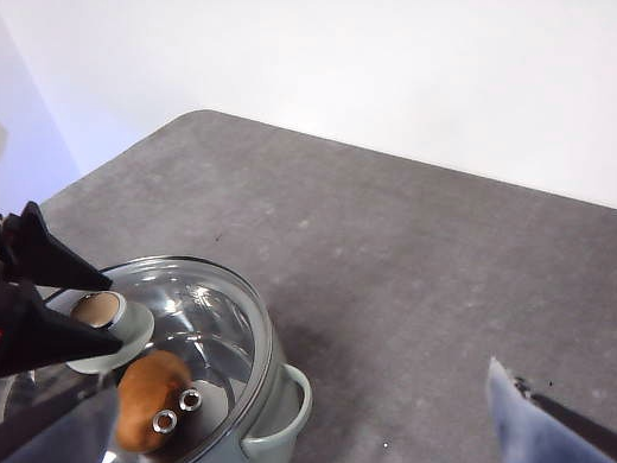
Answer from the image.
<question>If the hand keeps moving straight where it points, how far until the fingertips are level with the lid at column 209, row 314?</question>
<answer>34.4 cm</answer>
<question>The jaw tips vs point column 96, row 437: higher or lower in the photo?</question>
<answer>Higher</answer>
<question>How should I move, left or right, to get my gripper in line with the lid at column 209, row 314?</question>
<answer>Left</answer>
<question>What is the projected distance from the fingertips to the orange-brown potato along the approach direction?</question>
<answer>27.5 cm</answer>
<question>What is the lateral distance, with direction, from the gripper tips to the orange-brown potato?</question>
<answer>Left: 12.8 cm</answer>
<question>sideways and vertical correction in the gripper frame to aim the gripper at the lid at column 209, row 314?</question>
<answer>Left: 9.1 cm, down: 13.8 cm</answer>
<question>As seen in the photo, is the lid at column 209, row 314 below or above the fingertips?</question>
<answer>Above</answer>
